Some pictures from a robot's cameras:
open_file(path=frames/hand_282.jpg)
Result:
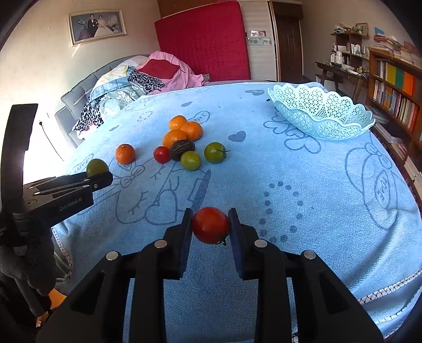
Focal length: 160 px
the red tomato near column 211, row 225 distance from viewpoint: 0.106 meters
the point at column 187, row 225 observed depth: 0.098 meters
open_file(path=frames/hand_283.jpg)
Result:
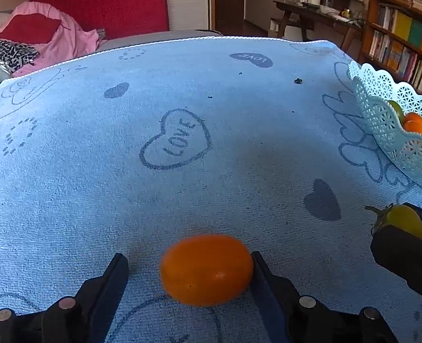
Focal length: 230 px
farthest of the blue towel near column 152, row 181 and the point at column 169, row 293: The blue towel near column 152, row 181
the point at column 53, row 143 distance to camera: 0.187 meters
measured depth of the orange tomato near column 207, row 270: 0.091 meters
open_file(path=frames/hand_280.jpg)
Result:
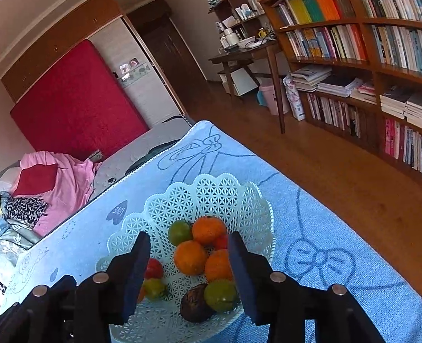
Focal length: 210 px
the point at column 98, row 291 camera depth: 0.063 meters
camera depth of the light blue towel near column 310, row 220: 0.215 meters
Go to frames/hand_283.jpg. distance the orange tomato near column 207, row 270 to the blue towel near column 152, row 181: 0.087 meters
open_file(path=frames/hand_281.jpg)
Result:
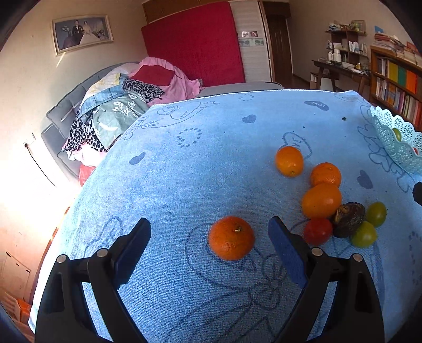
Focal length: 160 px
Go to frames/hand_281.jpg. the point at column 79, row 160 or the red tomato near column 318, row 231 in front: The red tomato near column 318, row 231
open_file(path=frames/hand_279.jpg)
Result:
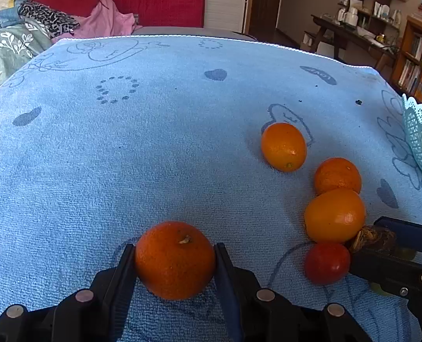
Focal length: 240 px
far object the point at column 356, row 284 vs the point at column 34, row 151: The point at column 34, row 151
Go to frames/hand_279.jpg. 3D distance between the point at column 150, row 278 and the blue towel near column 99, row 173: 0.095 meters
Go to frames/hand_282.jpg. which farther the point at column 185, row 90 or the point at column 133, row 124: The point at column 185, row 90
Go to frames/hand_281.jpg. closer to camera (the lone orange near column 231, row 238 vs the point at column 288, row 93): The lone orange near column 231, row 238
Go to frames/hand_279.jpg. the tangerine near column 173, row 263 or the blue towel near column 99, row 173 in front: The tangerine
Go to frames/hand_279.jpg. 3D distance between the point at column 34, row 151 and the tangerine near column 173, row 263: 0.161 meters
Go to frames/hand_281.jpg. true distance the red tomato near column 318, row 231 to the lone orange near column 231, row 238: 0.077 meters
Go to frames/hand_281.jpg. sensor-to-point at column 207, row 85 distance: 2.740 meters
